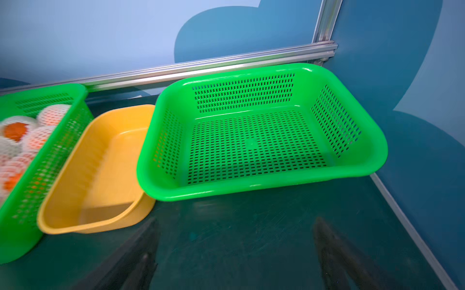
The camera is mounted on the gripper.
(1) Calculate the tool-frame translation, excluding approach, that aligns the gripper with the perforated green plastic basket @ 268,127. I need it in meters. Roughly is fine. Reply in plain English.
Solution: The alignment correction needed for the perforated green plastic basket @ 268,127 in the end effector's frame is 0.08 m to the right and 0.07 m down.
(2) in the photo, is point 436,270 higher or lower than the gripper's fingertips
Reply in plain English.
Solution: Point 436,270 is lower in the photo.
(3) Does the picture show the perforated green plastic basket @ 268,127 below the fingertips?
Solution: No.
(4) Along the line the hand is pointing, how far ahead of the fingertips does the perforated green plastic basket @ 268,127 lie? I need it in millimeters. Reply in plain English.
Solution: To be level with the perforated green plastic basket @ 268,127, the gripper must still advance 302 mm.
